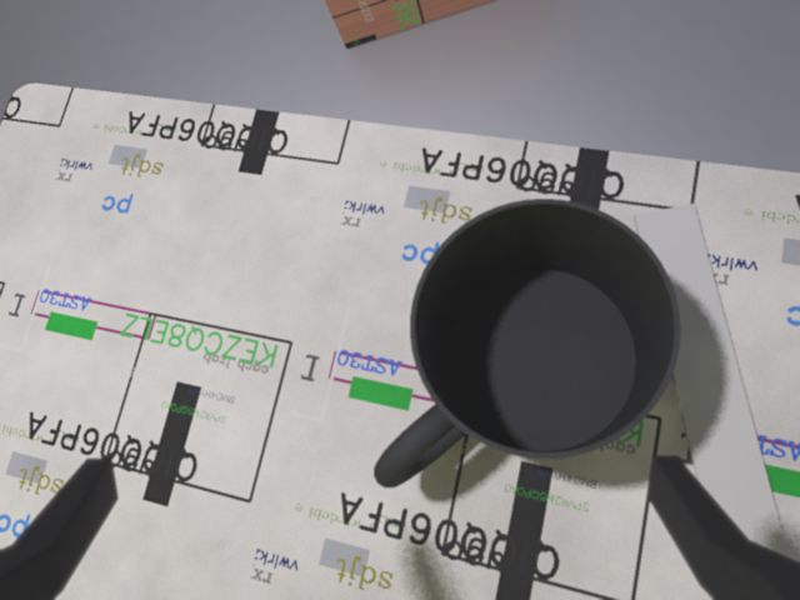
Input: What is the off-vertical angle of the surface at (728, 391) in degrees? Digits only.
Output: 90
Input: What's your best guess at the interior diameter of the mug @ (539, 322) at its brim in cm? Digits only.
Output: 7.9
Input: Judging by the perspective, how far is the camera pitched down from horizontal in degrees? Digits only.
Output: 72
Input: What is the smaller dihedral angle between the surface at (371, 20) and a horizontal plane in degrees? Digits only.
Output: 90
